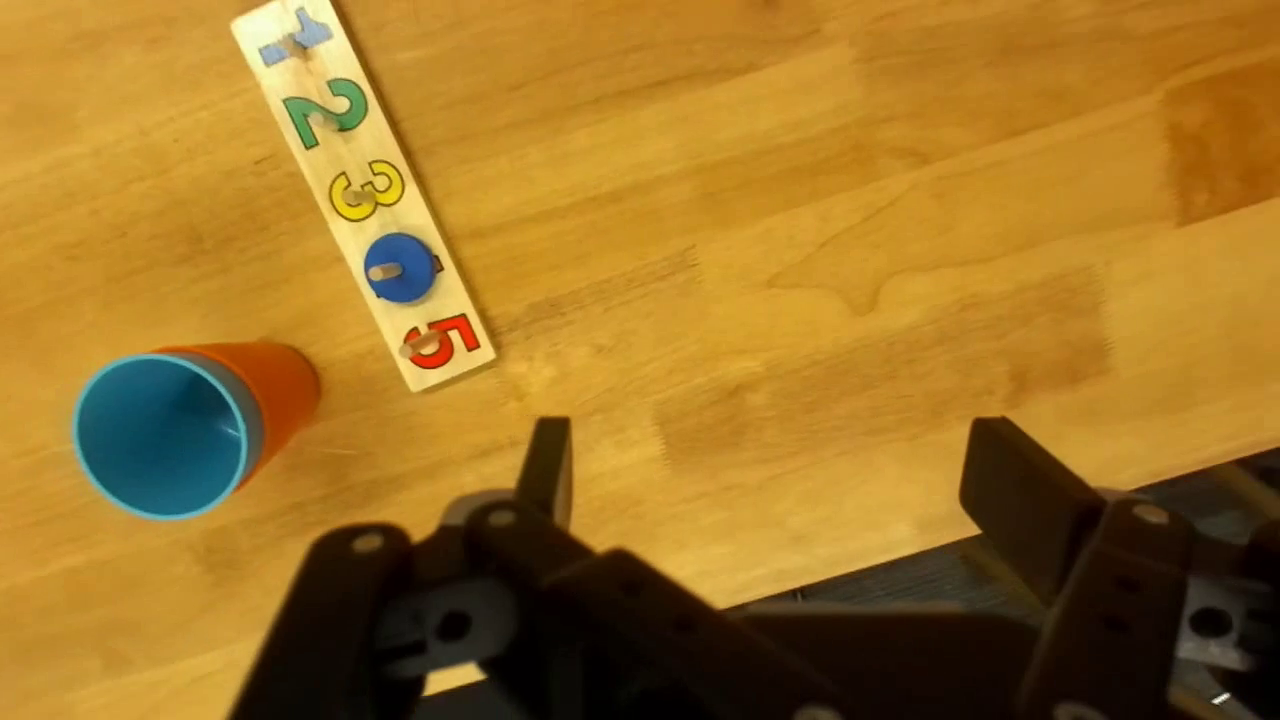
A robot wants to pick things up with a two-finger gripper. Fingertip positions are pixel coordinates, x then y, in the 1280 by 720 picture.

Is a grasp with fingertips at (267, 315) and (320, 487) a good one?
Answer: No

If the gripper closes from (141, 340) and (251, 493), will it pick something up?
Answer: Yes

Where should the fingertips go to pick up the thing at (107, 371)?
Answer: [[147, 338], [242, 498]]

